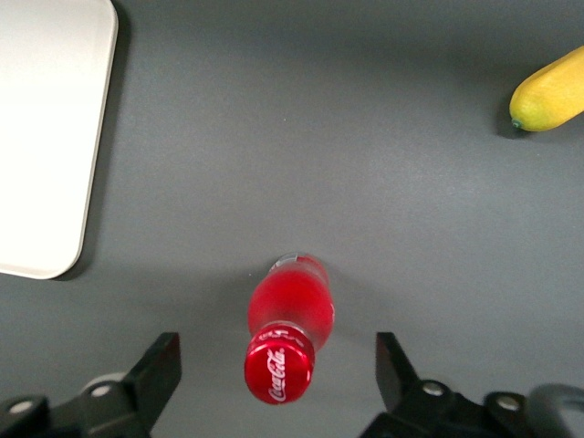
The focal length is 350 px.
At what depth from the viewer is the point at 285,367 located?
136 millimetres

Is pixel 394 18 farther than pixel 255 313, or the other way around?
pixel 394 18

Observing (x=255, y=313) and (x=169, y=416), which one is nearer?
(x=255, y=313)

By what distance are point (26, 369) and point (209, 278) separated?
19.0cm

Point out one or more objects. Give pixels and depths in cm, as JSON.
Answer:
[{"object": "coke bottle", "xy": [287, 320], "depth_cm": 15.3}]

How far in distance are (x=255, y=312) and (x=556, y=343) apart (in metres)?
0.292

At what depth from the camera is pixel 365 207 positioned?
315 millimetres

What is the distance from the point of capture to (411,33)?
0.312 m

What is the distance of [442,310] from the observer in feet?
1.036

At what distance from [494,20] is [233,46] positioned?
0.235m

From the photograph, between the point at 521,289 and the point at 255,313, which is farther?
the point at 521,289

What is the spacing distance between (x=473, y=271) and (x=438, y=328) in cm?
6.0

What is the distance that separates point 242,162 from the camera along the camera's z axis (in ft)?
1.038

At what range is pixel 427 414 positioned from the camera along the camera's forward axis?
8.5 centimetres

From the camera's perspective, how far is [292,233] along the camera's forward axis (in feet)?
1.039

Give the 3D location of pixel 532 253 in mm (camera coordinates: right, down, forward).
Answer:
(213, 31, 314)

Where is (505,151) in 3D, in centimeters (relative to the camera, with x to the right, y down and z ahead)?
(18.7, -6.1, 31.3)

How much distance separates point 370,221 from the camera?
31.5cm
